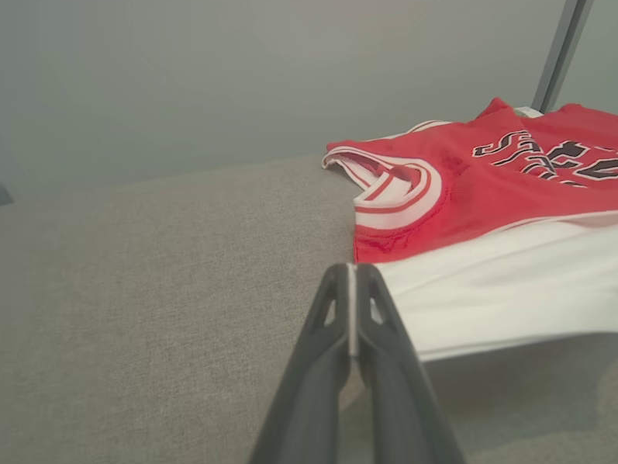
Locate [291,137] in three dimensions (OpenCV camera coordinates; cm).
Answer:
(-2.8, -15.8, 65.9)

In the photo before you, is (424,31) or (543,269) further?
(424,31)

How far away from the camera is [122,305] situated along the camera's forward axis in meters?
0.223

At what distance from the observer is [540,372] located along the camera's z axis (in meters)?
0.168

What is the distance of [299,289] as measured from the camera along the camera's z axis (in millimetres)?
220

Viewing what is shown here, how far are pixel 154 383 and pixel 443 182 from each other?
0.224 meters

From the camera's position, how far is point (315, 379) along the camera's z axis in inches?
2.64

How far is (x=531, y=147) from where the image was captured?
31.6 centimetres

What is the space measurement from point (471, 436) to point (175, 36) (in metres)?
0.573

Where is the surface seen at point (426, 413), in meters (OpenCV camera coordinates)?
(0.019, 0.030, 0.059)

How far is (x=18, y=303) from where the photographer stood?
0.233m

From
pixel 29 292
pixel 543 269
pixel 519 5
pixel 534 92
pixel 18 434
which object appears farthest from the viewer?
pixel 534 92

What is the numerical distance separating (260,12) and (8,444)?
1.768ft

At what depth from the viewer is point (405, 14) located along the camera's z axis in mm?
570

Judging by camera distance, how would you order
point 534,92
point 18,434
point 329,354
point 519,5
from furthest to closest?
point 534,92 > point 519,5 > point 18,434 > point 329,354

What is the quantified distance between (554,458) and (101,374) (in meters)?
0.207

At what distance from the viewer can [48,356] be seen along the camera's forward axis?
0.660 ft

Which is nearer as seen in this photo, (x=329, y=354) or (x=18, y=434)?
(x=329, y=354)

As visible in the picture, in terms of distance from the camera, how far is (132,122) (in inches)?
23.38

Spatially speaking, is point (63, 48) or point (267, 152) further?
point (267, 152)

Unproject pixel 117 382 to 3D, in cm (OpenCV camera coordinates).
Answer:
(-8.9, 7.0, 18.5)

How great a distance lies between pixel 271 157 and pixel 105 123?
0.244 meters

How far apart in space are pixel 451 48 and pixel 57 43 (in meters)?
0.562
